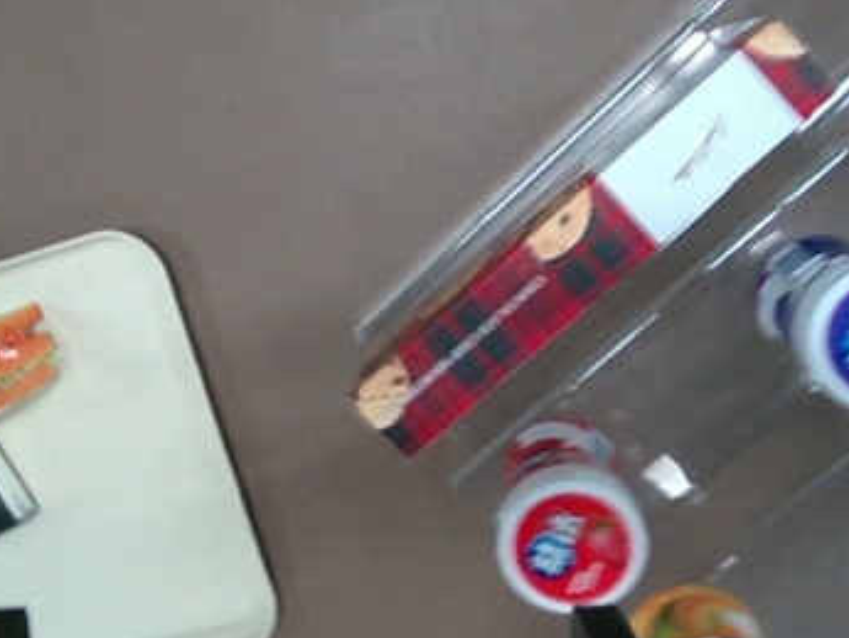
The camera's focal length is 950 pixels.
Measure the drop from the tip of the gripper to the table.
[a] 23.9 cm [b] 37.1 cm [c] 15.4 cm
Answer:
b
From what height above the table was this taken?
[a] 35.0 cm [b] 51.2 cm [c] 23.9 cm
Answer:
b
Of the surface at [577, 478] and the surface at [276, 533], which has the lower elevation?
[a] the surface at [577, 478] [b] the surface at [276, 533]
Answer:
b
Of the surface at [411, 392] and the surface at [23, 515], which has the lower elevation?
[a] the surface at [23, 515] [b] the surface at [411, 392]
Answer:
a
